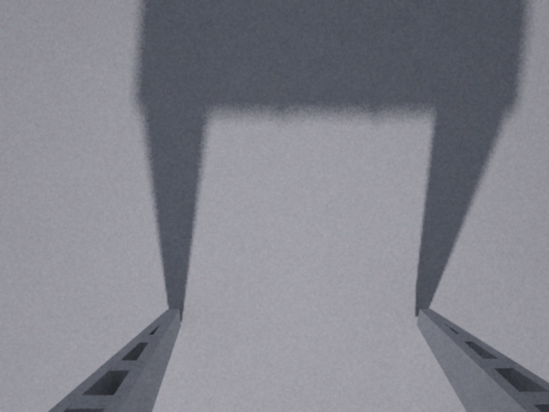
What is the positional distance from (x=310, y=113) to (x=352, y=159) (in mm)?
24

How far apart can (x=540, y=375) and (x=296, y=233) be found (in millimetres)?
106

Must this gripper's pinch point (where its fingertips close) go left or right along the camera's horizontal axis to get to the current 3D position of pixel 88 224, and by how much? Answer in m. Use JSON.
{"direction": "left", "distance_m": 0.078}

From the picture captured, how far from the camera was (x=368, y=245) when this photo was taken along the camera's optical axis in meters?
0.11

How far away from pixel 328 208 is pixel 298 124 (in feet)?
0.11

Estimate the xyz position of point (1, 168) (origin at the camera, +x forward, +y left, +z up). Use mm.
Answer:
(110, 101, 14)

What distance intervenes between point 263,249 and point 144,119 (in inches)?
2.62

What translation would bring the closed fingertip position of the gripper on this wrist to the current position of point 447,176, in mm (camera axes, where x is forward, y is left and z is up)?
(8, -58, 52)

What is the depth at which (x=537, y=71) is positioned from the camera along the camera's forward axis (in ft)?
0.40

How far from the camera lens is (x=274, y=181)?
113 millimetres

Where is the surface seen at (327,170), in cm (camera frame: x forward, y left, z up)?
(11.4, -2.0, 1.4)

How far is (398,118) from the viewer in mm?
117

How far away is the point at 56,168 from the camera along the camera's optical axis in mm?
111

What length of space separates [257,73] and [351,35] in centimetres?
4.0

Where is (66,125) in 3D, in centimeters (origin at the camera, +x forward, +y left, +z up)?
(11.2, 7.8, 3.0)

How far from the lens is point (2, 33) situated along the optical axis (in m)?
0.11

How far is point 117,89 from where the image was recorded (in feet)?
0.37

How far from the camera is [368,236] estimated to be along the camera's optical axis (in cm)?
11.3

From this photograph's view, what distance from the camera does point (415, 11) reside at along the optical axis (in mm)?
120

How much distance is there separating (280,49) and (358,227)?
76mm

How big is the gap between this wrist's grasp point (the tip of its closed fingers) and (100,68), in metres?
0.12
